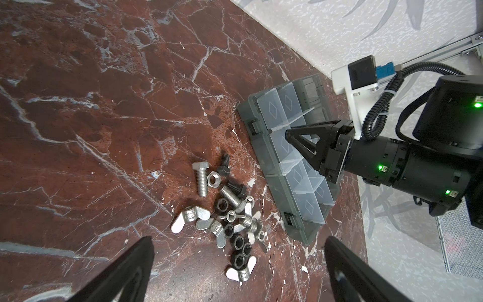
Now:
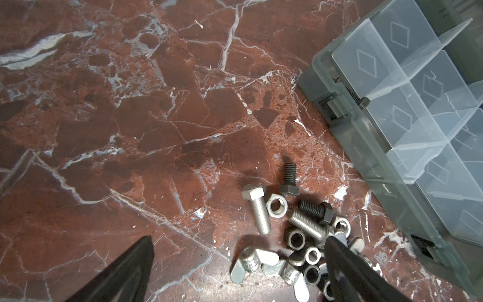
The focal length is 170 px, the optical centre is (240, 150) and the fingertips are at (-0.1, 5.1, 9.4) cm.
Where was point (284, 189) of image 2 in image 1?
[220, 168]
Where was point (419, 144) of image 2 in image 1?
[291, 160]
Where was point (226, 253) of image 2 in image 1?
[171, 209]
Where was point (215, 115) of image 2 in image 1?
[181, 107]
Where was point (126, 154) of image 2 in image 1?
[101, 111]
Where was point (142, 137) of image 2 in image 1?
[119, 103]
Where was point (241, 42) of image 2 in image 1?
[207, 70]
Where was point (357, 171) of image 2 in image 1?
[262, 171]
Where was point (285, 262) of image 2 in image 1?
[213, 219]
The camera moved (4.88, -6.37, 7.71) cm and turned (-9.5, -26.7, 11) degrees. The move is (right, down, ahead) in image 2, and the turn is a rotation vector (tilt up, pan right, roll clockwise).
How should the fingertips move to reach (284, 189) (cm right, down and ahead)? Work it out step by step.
Same point in image 1: (220, 168)
Lens distortion: small
With the camera's turn undone = (220, 168) rotated by (9.5, 26.7, -11) degrees = (303, 135)
Parallax in y = 135 - 189 = -54 px
Pixels from centre = 135 - 150 = -15 px
Depth = (focal length * move down - pixels from centre * move ahead) / parallax = (170 * (-6.37) - (-15) * 7.71) / (-54) = (-1082.9 - (-115.65)) / (-54) = -967.25 / (-54) = 17.9 cm
Right of the camera ~ 4.7 cm
Down from the camera ~ 3.9 cm
From the fingertips = (right, down, depth) - fingertips = (4.7, 3.9, 17.9) - (-0.1, 5.1, 9.4) = (4.8, -1.2, 8.5) cm
Between the fingers? no
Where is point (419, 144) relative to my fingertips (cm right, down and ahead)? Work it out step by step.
Same point in image 1: (291, 160)
Lens distortion: small
With the camera's turn undone = (291, 160) rotated by (9.5, 26.7, -11) degrees = (400, 107)
Parallax in y = 107 - 144 = -37 px
Pixels from centre = 107 - 150 = -43 px
Depth = (focal length * move down - pixels from centre * move ahead) / parallax = (170 * (-6.37) - (-43) * 7.71) / (-37) = (-1082.9 - (-331.53)) / (-37) = -751.37 / (-37) = 20.3 cm
Right of the camera = (x - centre x) * depth / focal length = (419 - 240) * 20.3 / 170 = 21.4 cm
Down from the camera = (y - centre y) * depth / focal length = (144 - 150) * 20.3 / 170 = -0.7 cm
From the fingertips = (right, down, depth) - fingertips = (21.4, -0.7, 20.3) - (-0.1, 5.1, 9.4) = (21.5, -5.8, 10.9) cm
Between the fingers? no
